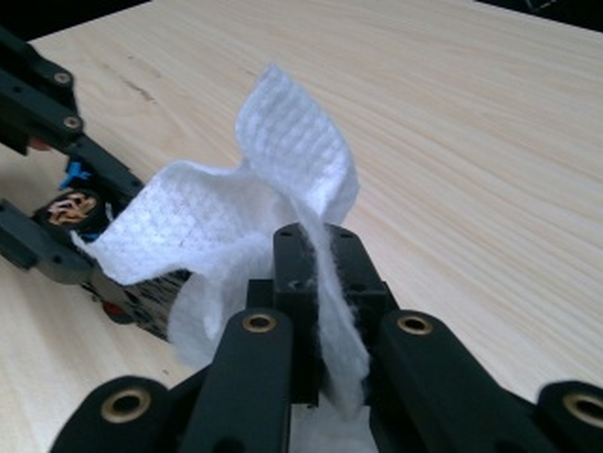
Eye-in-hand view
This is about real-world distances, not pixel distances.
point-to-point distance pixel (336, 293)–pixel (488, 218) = 0.175 metres
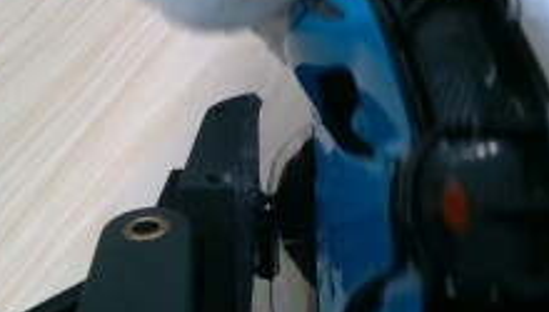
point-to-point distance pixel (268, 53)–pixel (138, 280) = 0.200 metres
